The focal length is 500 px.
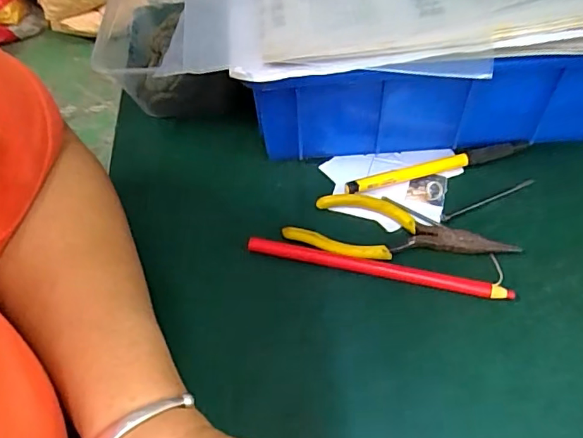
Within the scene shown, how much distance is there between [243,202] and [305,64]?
0.371 feet

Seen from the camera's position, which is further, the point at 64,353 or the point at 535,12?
the point at 535,12

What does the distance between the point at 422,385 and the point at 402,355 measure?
19mm

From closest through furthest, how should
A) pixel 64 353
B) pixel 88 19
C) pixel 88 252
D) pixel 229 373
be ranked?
pixel 64 353 < pixel 88 252 < pixel 229 373 < pixel 88 19

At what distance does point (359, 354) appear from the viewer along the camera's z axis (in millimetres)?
287

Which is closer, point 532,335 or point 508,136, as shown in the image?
point 532,335

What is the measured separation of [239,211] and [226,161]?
1.86 inches

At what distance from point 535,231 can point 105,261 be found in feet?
0.855

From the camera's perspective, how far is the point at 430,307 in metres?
0.298

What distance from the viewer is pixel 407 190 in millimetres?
346

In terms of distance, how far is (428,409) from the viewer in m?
0.267

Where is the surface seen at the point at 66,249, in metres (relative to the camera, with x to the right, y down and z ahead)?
(-0.109, 0.015, 0.242)

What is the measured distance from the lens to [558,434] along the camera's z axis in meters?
0.257

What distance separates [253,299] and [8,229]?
13.8 centimetres

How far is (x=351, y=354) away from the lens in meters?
0.287

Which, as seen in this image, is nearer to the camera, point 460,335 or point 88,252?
point 88,252

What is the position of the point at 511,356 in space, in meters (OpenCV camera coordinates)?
(0.124, 0.077, 0.281)

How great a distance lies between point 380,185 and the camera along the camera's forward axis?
0.343 meters

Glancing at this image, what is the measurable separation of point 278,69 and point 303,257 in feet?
0.379

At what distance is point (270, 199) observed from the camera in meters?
0.352

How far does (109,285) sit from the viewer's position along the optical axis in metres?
0.236

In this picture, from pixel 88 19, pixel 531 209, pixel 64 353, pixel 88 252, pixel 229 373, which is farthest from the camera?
pixel 88 19

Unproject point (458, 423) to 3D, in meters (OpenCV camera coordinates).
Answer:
(0.087, 0.107, 0.261)
